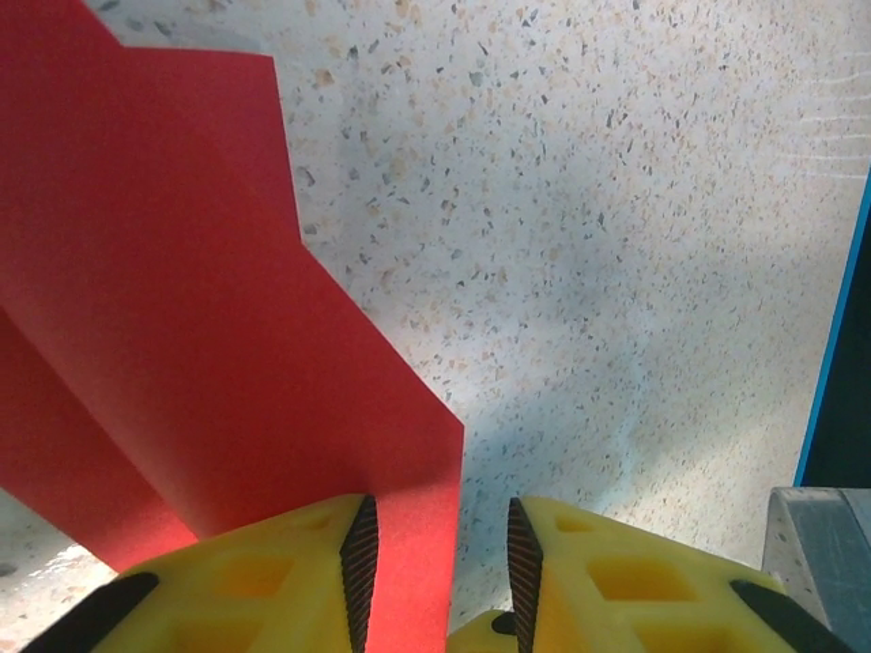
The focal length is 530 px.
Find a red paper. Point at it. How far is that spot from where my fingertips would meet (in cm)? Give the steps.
Where the fingertips would meet: pixel (442, 520), depth ≈ 9.3 cm
Red paper: pixel (161, 282), depth ≈ 8.0 cm
Ahead = object depth − fingertip depth = 8.0 − 9.3 = -1.3 cm
Right of the fingertips ≈ -4.3 cm
Down from the fingertips ≈ -4.1 cm
Distance = √(ahead² + right² + down²) = √((-1.3)² + (-4.3)² + (-4.1)²) = 6.1 cm
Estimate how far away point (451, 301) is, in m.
0.140
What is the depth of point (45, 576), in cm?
8.9
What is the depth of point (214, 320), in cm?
8.4
